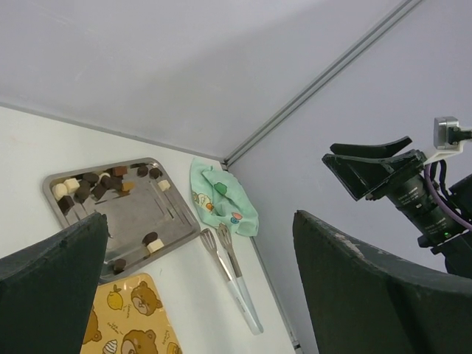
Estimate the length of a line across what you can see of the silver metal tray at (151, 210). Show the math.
Real size ≈ 25.5 cm
Edge pixels: (97, 167), (150, 262)
Size in the image = √((150 − 97)² + (262 − 167)²) = 109 px
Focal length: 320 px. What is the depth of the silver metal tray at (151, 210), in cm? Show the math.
Depth = focal length × real size / size in the image = 320 × 25.5 / 109 = 74.9 cm
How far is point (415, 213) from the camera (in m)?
0.45
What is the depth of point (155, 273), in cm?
69.8
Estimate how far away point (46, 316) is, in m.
0.09
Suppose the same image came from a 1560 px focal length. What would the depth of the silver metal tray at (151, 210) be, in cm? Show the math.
Depth = focal length × real size / size in the image = 1560 × 25.5 / 109 = 365.0 cm
